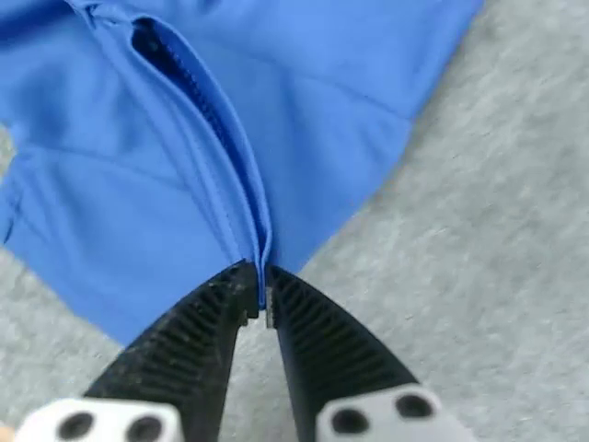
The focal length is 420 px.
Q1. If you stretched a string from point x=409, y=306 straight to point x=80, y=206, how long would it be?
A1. ~19.2cm

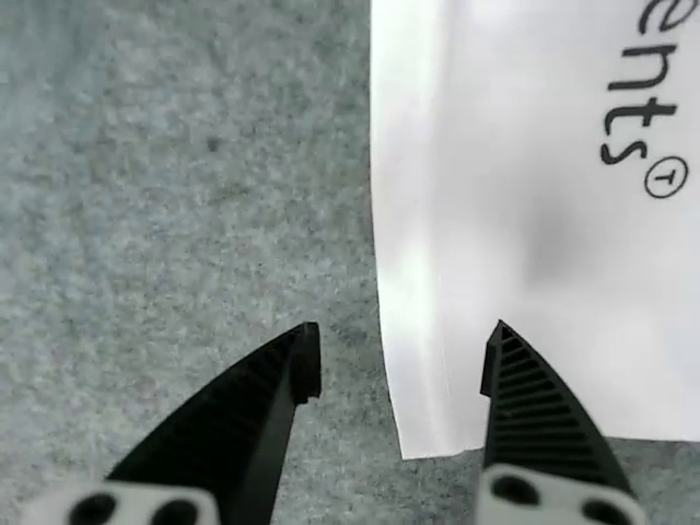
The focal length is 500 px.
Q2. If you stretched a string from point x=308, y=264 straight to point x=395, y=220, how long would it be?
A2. ~3.0cm

